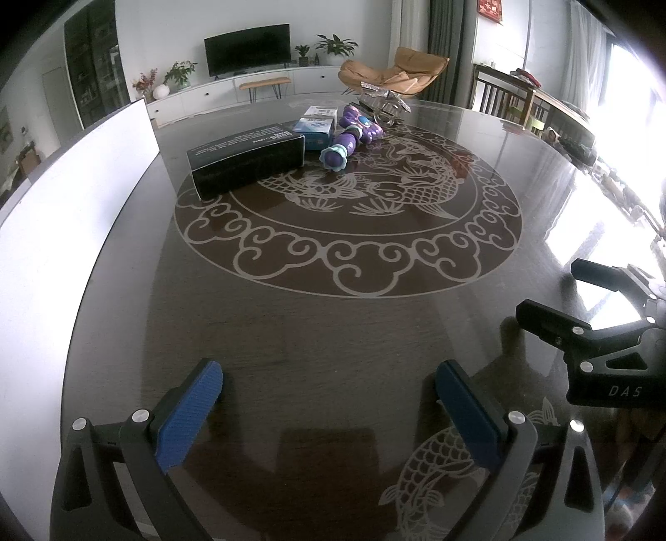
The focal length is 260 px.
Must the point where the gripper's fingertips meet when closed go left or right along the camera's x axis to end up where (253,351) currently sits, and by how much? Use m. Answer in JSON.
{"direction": "left", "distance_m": 0.034}

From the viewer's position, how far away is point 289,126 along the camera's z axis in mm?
292

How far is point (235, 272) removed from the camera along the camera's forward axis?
14.1 centimetres

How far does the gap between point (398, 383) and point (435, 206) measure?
0.139 metres

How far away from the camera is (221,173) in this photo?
0.176m

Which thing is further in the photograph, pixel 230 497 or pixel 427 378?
pixel 427 378

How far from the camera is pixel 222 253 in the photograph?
15.1 cm

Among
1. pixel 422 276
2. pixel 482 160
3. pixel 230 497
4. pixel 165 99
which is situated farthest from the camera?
pixel 165 99

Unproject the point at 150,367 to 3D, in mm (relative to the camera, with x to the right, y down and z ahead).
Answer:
(-92, 41, 107)

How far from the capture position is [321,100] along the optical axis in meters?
0.394

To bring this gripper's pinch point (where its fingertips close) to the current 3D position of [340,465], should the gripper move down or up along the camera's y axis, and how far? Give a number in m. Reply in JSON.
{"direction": "down", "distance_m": 0.035}

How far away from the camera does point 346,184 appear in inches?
7.61

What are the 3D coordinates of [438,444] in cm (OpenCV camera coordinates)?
(4.7, 6.6, 8.6)

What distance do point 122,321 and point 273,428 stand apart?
116 mm

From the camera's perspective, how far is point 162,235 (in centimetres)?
16.6

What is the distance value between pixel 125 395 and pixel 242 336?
77mm

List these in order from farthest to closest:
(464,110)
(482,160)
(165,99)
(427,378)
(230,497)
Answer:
1. (165,99)
2. (464,110)
3. (482,160)
4. (427,378)
5. (230,497)

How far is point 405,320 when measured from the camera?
122mm

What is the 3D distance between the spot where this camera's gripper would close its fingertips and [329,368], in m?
0.022

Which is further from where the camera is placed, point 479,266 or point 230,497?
point 479,266

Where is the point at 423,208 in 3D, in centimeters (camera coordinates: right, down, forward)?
(7.3, -6.0, 17.6)

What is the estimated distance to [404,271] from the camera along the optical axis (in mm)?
140

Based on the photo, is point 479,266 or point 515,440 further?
point 479,266

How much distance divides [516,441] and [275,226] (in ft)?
0.552

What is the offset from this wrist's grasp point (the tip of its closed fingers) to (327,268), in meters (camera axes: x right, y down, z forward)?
(0.001, -0.046, 0.011)

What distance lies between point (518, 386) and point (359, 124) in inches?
10.40

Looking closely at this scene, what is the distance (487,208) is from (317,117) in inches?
8.16
